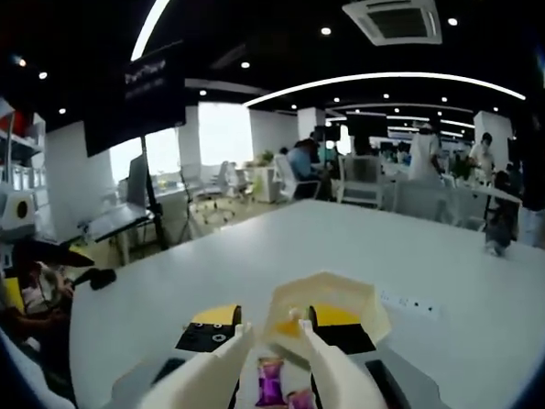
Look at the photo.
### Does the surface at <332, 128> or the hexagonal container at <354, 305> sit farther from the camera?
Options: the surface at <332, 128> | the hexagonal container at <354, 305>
the surface at <332, 128>

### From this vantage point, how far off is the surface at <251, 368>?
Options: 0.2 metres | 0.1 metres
0.2 metres

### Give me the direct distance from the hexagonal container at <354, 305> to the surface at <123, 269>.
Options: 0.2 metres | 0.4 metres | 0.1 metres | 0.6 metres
0.6 metres

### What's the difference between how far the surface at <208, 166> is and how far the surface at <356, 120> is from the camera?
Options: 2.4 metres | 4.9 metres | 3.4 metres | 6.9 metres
2.4 metres

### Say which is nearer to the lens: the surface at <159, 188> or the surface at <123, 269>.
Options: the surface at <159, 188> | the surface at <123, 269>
the surface at <123, 269>

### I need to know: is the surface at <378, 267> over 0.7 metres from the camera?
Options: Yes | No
No

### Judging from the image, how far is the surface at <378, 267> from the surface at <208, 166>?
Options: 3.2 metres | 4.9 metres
4.9 metres

